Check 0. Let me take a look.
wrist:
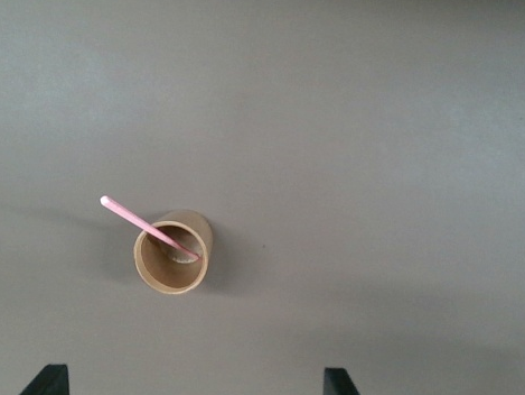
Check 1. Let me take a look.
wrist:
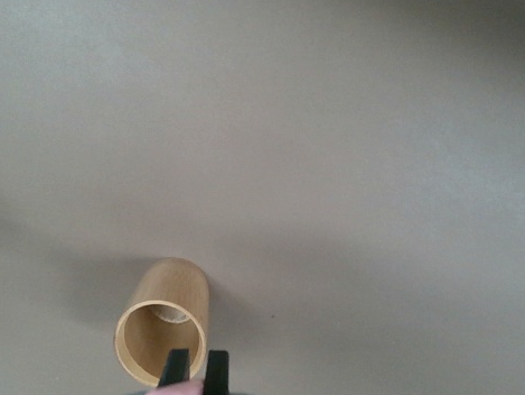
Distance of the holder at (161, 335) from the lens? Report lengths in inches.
17.5 inches
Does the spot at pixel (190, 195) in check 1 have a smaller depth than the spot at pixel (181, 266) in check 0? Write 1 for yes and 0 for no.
1
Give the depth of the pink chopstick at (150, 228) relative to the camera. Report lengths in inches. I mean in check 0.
17.7 inches
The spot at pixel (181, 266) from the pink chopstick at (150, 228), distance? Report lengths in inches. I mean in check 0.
5.0 inches
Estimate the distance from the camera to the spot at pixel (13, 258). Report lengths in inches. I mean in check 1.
18.2 inches
